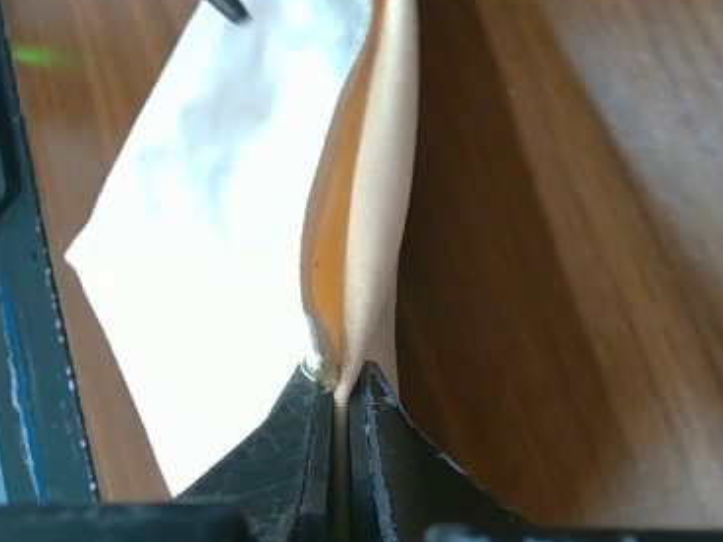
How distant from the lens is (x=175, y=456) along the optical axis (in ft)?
1.091

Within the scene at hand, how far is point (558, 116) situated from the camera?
0.650ft

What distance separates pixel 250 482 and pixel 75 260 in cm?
32.4

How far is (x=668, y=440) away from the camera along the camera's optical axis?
181mm

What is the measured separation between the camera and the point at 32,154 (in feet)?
1.415

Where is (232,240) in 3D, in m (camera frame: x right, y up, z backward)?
(-0.049, 0.011, -0.296)

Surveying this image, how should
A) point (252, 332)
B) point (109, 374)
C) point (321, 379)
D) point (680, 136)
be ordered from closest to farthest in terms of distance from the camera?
point (321, 379) → point (680, 136) → point (252, 332) → point (109, 374)

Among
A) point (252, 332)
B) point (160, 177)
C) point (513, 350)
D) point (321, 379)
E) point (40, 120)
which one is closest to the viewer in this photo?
point (321, 379)

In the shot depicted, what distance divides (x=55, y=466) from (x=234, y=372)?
180mm

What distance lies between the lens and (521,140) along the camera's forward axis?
0.206 metres

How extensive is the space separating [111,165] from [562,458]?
0.258m

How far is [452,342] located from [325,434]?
0.125 meters

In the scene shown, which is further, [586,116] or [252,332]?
[252,332]

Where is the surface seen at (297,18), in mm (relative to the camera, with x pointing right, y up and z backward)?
(-22, 85, -262)

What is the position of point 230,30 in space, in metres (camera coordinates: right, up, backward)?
(-0.049, 0.090, -0.290)

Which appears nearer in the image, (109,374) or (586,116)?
(586,116)

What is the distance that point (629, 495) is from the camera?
0.188 metres

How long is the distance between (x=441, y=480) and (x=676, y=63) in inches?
5.09

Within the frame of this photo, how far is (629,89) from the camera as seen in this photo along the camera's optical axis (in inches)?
7.26

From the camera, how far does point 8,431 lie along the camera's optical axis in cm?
45.6

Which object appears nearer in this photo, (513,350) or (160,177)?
(513,350)

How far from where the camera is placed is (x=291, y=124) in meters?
0.267

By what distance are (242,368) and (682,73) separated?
18.7cm
